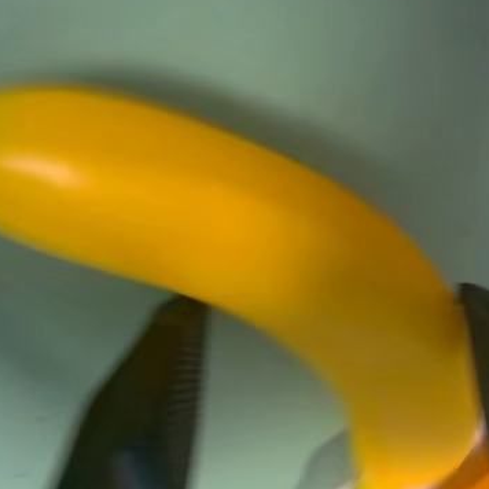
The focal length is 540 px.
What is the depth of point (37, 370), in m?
0.125
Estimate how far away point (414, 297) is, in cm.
11.4
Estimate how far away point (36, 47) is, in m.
0.100
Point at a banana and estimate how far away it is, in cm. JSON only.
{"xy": [231, 242], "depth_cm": 10.0}
